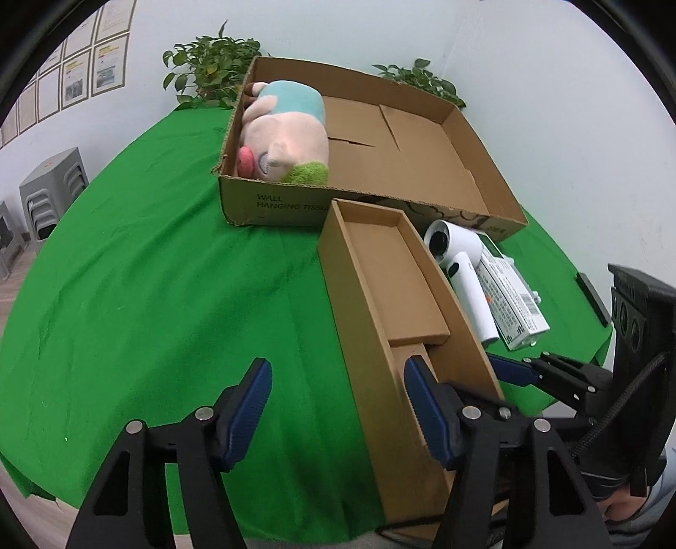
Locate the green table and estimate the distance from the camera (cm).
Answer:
(148, 275), 19.4 cm

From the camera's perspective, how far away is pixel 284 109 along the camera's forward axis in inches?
8.58

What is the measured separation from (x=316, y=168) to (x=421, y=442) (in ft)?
0.79

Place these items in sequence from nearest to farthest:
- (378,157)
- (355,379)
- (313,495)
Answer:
(313,495), (355,379), (378,157)

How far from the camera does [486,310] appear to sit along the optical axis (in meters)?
0.23

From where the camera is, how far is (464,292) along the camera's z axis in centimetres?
24.4

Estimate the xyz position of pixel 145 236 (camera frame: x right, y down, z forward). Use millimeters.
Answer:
(-211, -57, 216)

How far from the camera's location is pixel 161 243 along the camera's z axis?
0.22 metres

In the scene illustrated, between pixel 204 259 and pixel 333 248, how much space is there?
123 millimetres

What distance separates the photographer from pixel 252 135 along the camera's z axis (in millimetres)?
217

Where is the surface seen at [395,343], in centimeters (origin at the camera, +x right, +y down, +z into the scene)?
(3.6, 3.6, 17.0)

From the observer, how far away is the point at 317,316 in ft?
0.72

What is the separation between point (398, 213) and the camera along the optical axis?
0.791 ft

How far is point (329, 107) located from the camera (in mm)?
372

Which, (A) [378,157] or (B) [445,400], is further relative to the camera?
(A) [378,157]

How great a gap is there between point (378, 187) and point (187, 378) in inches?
12.24

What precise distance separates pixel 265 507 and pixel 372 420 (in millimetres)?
94

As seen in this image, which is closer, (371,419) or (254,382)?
(254,382)
